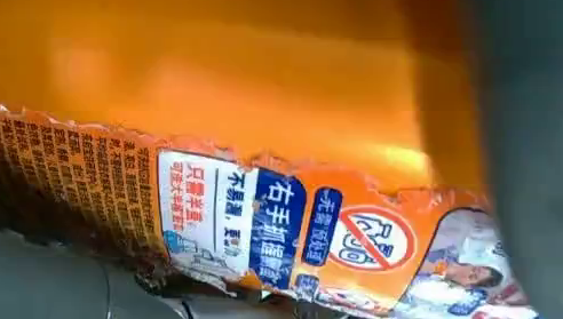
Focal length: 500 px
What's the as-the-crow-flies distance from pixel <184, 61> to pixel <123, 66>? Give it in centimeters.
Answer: 1.0 cm
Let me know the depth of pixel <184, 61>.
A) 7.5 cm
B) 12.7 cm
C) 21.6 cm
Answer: A) 7.5 cm
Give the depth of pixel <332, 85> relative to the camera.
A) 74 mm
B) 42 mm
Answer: A) 74 mm
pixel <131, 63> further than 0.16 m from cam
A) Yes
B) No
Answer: B) No
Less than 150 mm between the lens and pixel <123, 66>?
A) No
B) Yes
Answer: B) Yes
